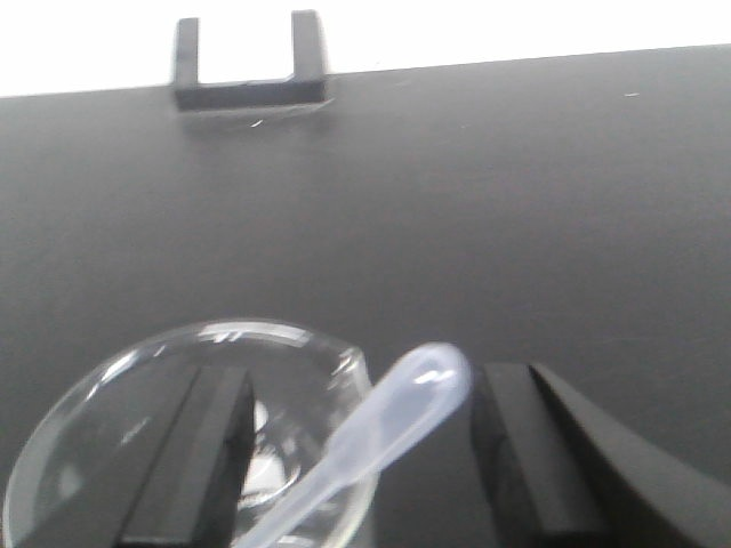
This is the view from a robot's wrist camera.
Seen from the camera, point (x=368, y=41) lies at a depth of 25 inches.
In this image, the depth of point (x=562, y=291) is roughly 12 inches.
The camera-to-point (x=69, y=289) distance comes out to 13 inches.
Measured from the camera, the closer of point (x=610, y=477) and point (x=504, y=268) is point (x=610, y=477).
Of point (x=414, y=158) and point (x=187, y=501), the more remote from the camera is point (x=414, y=158).
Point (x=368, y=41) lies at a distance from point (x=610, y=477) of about 24 inches.
